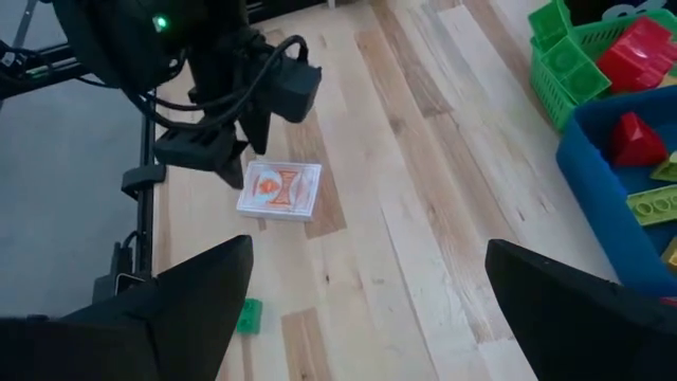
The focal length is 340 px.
Operator: Check which of the spot at pixel (557, 294) and the spot at pixel (318, 301) is farther from the camera. Tell me briefly.
Robot: The spot at pixel (318, 301) is further away.
Operator: How far does the spot at pixel (387, 141) lie from the point of view of this shot? Tell me briefly.
Robot: About 17.0 inches from the camera.
Operator: camera to the spot at pixel (261, 287) distance pls
Tell me briefly.
Robot: Looks like 14.5 inches.
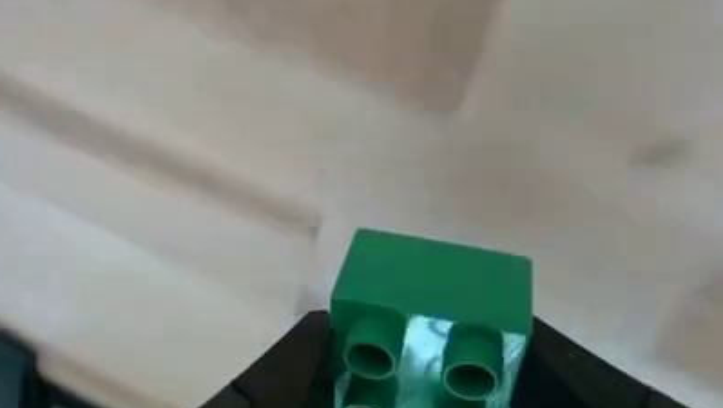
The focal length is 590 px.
Operator: Check which of the spot at pixel (707, 202) and the spot at pixel (4, 2) is farther from the camera. Tell me briefly.
Robot: The spot at pixel (4, 2) is further away.
Operator: How far does the spot at pixel (674, 205) lie from the point of view of this shot? Tell me briefly.
Robot: About 5.5 inches from the camera.
Operator: camera to the spot at pixel (142, 358) distance pls
Tell me briefly.
Robot: Looks like 9.2 inches.
